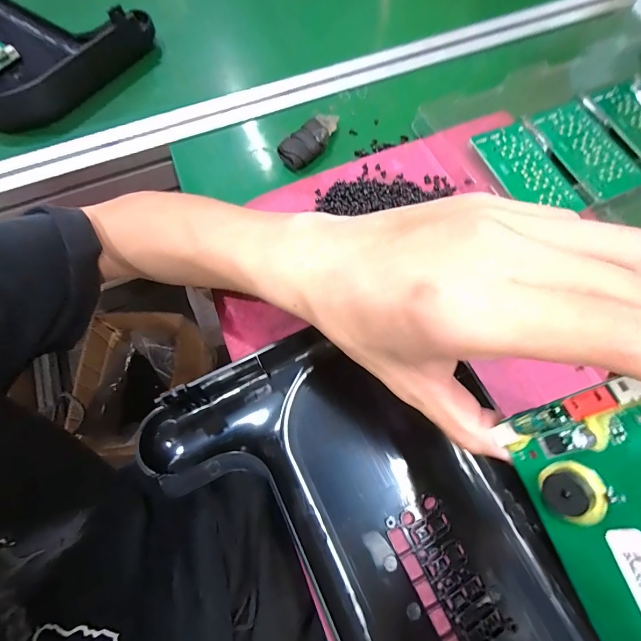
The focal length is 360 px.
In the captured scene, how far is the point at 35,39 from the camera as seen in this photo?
17.93 inches

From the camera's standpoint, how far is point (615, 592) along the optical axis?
109 mm

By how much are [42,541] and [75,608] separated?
62 mm

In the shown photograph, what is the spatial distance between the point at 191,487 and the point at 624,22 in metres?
0.633

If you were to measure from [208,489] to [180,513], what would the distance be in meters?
0.031

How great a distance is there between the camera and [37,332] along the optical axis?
23.7cm

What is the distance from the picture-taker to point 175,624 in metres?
0.337

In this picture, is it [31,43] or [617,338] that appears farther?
[31,43]

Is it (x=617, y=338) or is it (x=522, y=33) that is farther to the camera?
(x=522, y=33)

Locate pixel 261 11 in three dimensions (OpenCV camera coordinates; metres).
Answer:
(-0.159, -0.848, 1.012)

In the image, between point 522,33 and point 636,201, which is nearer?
point 636,201

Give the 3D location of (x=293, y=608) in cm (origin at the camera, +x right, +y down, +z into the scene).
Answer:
(-2.7, 29.8, 37.6)

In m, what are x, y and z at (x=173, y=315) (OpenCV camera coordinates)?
(-0.350, -0.011, 0.888)

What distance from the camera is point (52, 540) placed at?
0.885ft

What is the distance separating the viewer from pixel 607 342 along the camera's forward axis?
0.289 ft

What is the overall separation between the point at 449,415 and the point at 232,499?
0.324m

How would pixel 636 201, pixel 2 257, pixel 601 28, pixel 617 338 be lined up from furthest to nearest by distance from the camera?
1. pixel 601 28
2. pixel 636 201
3. pixel 2 257
4. pixel 617 338

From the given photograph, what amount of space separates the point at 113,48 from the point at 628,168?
0.520 metres

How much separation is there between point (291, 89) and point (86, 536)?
1.497 feet

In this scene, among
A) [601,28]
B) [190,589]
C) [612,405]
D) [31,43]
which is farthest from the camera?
[31,43]

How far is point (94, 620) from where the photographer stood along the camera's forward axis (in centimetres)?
28.9

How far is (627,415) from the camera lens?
109 millimetres

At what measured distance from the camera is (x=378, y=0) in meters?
1.105
